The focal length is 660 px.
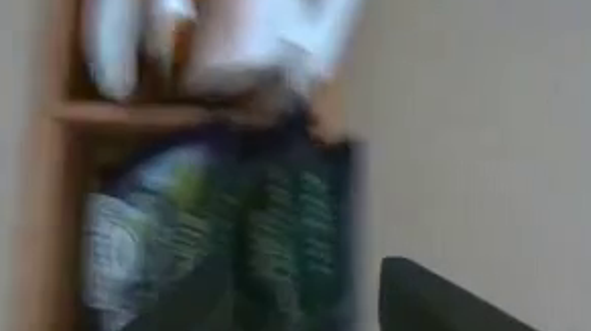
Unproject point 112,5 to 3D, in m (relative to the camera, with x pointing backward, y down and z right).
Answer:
(-0.151, -0.037, -0.043)

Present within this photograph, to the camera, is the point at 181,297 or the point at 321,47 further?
the point at 321,47

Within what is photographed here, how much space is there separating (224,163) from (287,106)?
0.065 ft

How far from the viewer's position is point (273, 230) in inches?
5.73

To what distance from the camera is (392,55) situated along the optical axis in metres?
0.225

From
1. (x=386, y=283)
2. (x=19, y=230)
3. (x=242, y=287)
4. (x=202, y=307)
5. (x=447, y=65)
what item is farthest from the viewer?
(x=447, y=65)

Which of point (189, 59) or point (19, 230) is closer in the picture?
point (189, 59)

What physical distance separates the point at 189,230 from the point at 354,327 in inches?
1.75

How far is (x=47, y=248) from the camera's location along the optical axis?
6.52 inches

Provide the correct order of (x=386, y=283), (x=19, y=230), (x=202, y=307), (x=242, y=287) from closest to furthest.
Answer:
(x=202, y=307), (x=386, y=283), (x=242, y=287), (x=19, y=230)

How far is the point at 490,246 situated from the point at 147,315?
16.4cm

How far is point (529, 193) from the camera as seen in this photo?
22.4 cm

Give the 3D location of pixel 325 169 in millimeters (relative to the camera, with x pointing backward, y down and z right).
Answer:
(-146, 1, 6)

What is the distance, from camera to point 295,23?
0.147 metres

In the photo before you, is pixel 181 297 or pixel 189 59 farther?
pixel 189 59

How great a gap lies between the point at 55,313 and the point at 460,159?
0.447 ft

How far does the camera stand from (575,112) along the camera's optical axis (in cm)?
22.9

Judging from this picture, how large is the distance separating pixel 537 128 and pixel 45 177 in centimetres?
15.9

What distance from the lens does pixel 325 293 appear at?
0.463 feet

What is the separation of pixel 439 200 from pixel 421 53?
5.0cm

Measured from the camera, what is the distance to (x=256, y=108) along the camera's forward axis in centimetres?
15.5

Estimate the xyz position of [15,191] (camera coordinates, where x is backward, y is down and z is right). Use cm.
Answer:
(-20.8, 0.9, -9.1)

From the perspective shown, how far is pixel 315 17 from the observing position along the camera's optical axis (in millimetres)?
146
